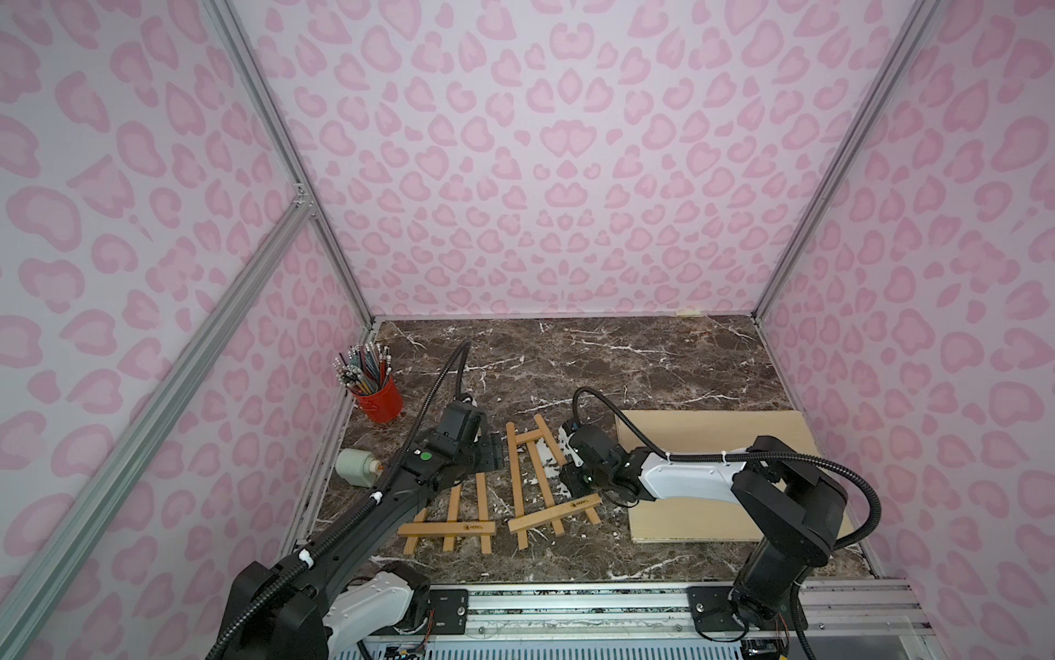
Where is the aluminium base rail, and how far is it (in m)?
(568, 615), 0.762 m
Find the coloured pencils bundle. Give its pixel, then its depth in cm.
(365, 368), 97.3 cm
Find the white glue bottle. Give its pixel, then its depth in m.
(352, 465), 0.838 m
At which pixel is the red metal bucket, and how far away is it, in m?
(383, 406), 0.961 m
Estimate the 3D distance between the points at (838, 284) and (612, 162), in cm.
59.7
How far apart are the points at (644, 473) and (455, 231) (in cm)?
75.5
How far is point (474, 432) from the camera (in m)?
0.664
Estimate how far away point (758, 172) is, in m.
0.946
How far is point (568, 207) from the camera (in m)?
1.011
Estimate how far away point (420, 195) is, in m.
0.982
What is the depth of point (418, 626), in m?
0.681
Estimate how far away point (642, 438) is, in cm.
65.7
